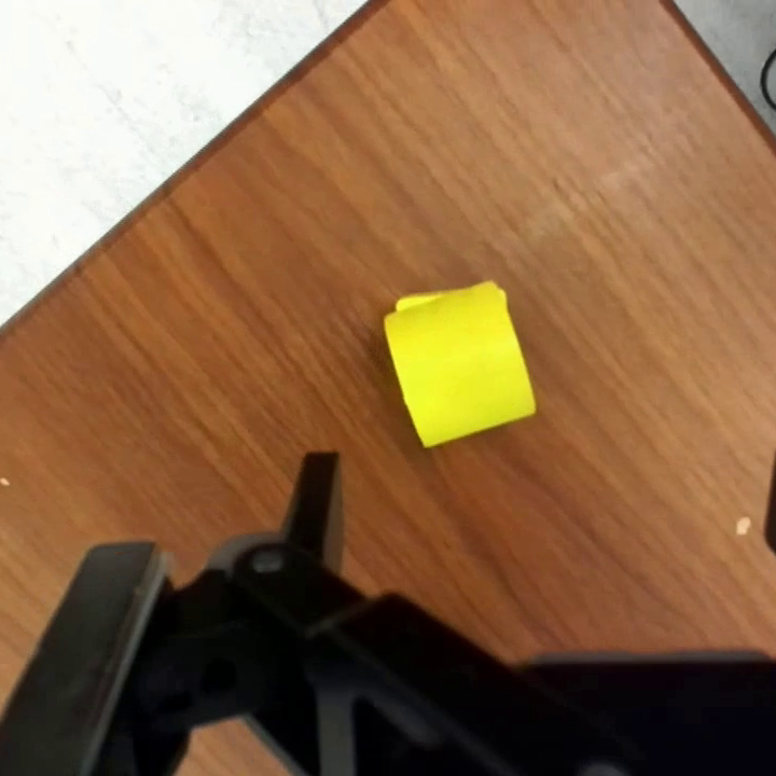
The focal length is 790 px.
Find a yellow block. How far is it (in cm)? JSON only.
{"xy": [460, 364], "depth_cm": 18.6}
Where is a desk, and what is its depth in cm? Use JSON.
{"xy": [201, 356], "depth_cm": 23.8}
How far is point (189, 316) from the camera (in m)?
0.24
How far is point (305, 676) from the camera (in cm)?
9.8
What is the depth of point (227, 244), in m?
0.23
